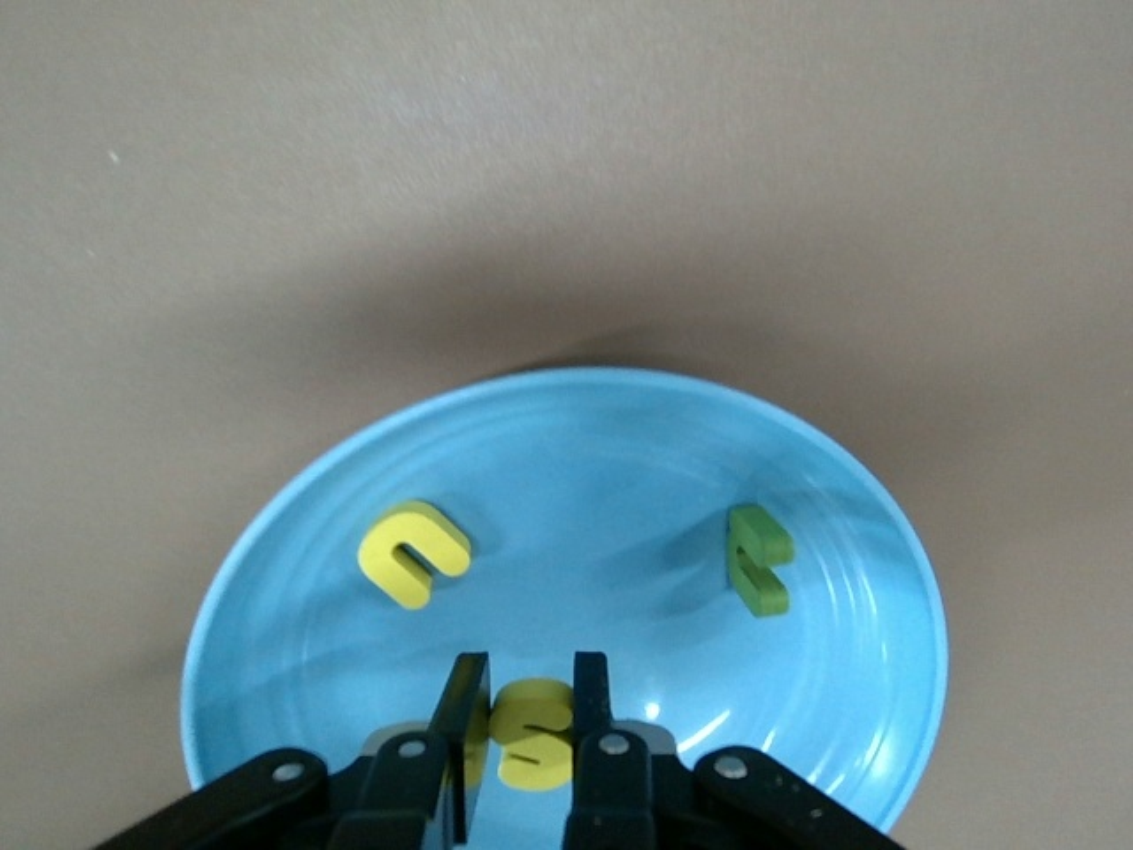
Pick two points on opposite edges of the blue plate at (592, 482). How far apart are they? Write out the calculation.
Actual size ≈ 17.4 cm
Opposite edges: (224, 565), (940, 610)
Size in pixels = sqrt((940 - 224)^2 + (610 - 565)^2) = 717 px
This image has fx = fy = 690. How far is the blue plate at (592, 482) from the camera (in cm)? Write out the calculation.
Depth = focal length * actual size / size in pixels = 690 * 17.4 / 717 = 16.7 cm
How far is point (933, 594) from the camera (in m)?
0.17
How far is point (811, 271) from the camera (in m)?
0.17
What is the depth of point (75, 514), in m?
0.17
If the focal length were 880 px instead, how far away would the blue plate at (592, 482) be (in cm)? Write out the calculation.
Depth = focal length * actual size / size in pixels = 880 * 17.4 / 717 = 21.4 cm
